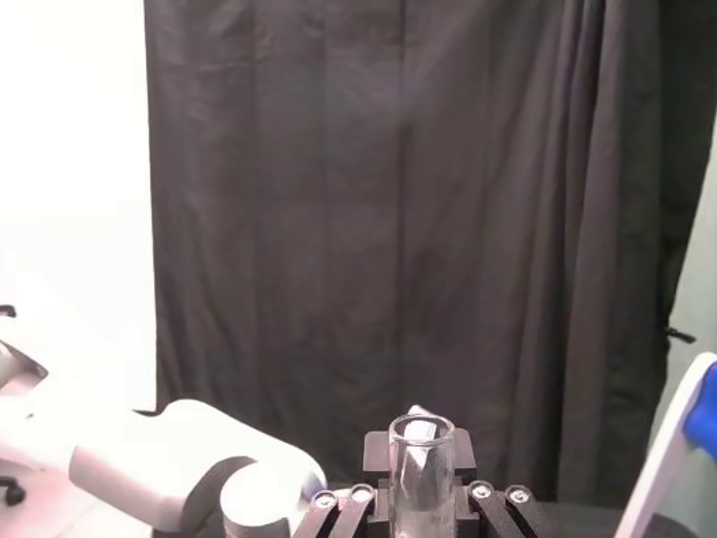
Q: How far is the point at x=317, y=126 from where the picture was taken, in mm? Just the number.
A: 1278
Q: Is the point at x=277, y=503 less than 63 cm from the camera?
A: Yes.
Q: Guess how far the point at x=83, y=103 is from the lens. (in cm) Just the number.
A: 232.3
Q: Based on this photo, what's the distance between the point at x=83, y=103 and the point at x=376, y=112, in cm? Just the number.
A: 166.9
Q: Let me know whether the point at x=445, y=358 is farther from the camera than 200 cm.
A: No.
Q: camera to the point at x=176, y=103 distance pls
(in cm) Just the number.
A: 140.5
